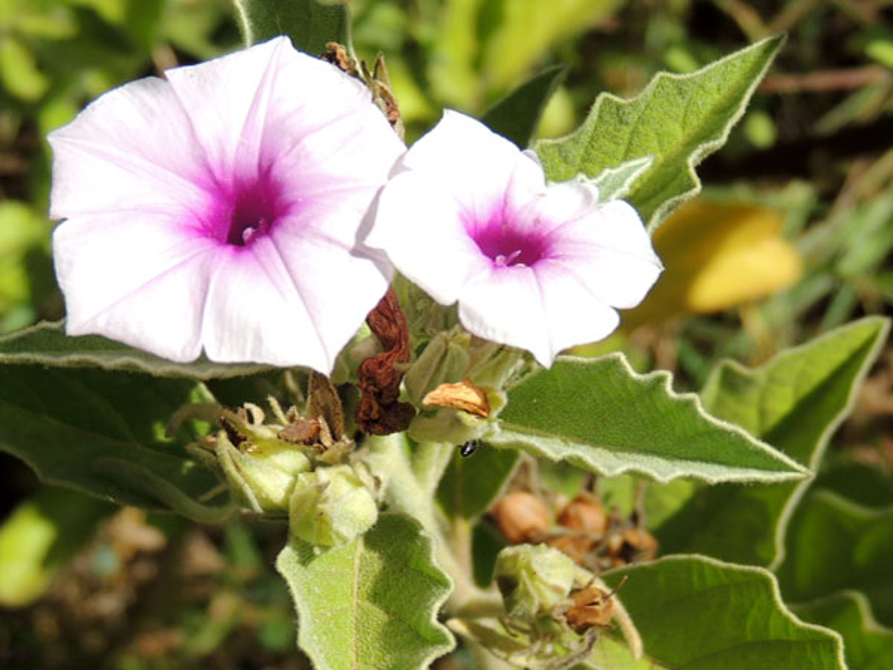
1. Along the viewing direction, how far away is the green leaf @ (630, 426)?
The scene depth at the green leaf @ (630, 426) is 32.0 centimeters.
